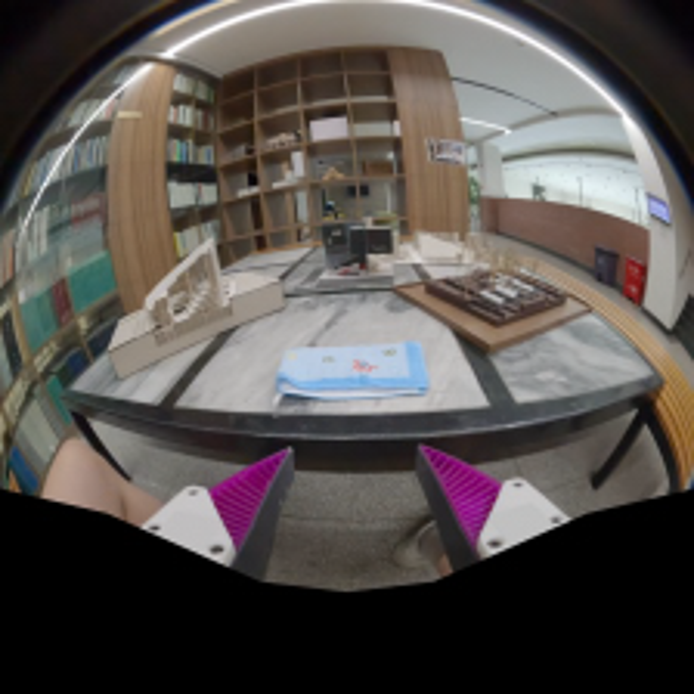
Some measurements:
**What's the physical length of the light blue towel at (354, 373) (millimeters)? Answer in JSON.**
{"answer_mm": 251}

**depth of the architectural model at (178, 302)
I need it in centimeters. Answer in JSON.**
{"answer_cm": 68.6}

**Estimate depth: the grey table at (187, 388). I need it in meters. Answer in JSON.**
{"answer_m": 0.467}

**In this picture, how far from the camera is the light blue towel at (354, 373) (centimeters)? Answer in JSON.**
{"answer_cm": 44.7}

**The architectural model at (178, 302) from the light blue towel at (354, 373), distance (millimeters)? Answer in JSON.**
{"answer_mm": 595}

